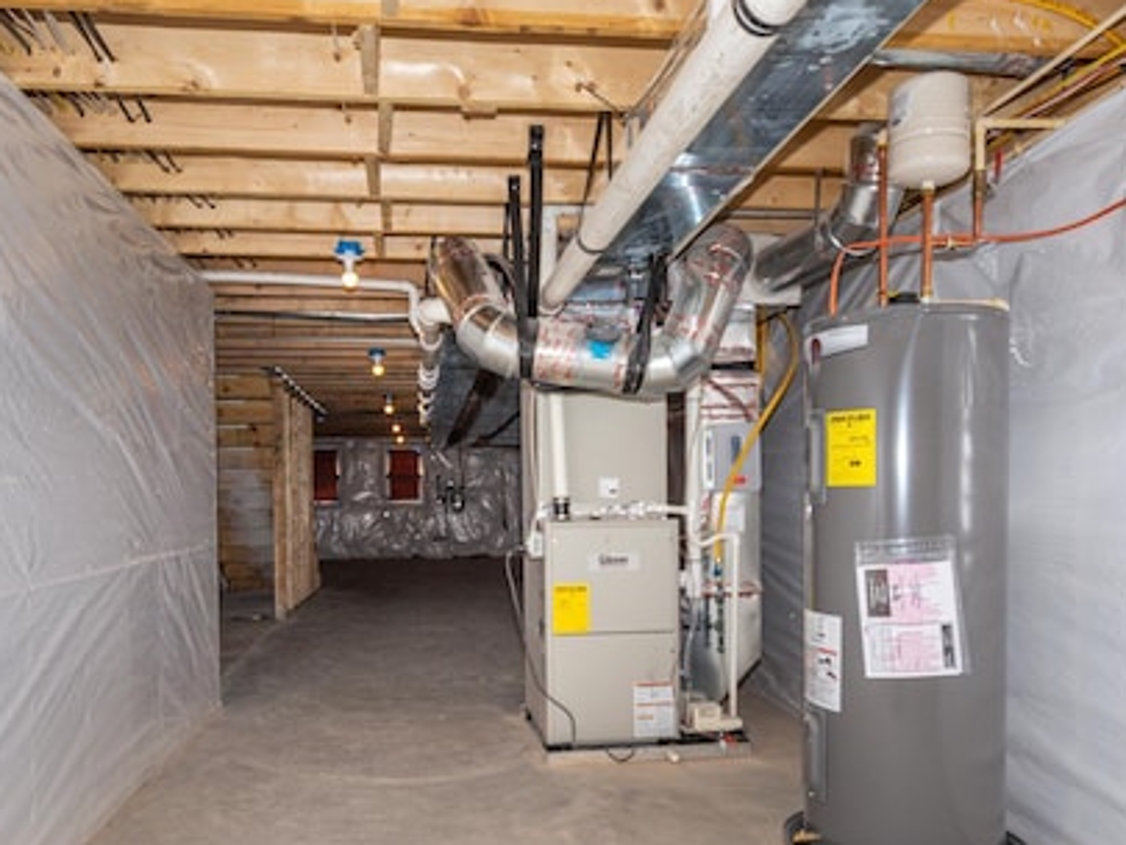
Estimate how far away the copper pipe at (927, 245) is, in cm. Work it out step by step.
Opposite edges: (928, 189), (925, 301)
Physical span ~ 30.5 cm
Span in pixels = sqrt((928 - 925)**2 + (301 - 189)**2) = 112 px
Focal length ~ 800 px
Distance = focal length * physical span / span in pixels = 800 * 30.5 / 112 = 217.9 cm
